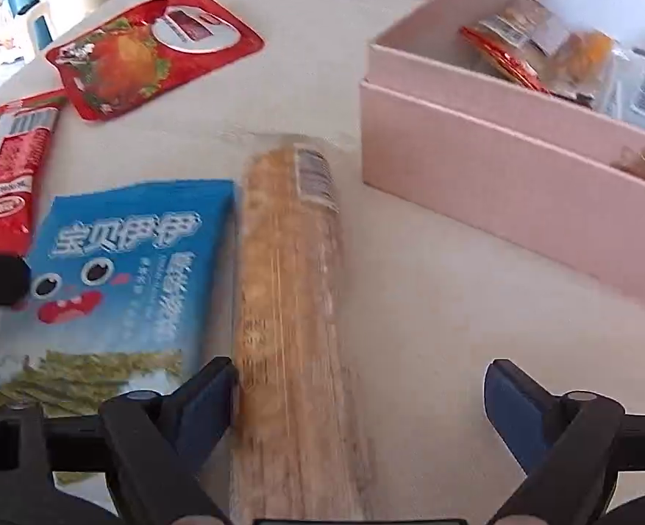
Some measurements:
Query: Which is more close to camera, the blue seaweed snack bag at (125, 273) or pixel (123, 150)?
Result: The blue seaweed snack bag at (125, 273)
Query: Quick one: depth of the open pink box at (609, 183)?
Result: Approximately 6.4 inches
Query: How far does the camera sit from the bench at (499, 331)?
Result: Approximately 7.2 inches
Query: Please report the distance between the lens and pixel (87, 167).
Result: Approximately 10.3 inches
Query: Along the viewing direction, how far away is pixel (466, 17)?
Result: Approximately 10.0 inches
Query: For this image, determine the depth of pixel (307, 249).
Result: Approximately 6.9 inches
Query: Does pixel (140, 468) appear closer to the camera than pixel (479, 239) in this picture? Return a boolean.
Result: True
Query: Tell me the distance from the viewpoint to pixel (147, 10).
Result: Approximately 13.3 inches
